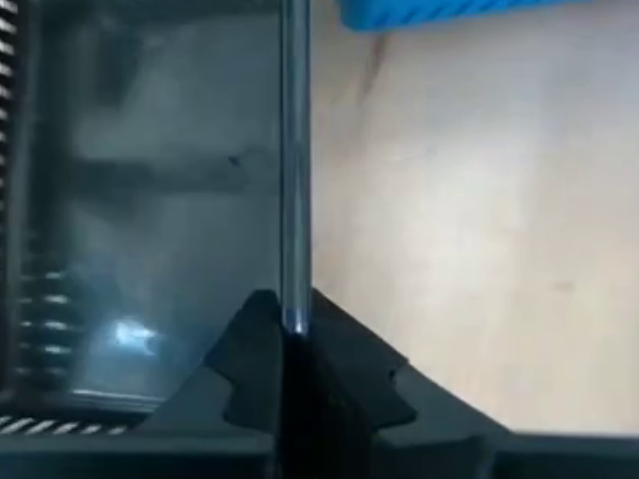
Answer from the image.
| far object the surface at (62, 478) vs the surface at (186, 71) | The surface at (186, 71). |
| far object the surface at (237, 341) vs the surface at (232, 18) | The surface at (232, 18). |
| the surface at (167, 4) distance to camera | 161 millimetres. |
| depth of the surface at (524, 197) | 167 millimetres. |
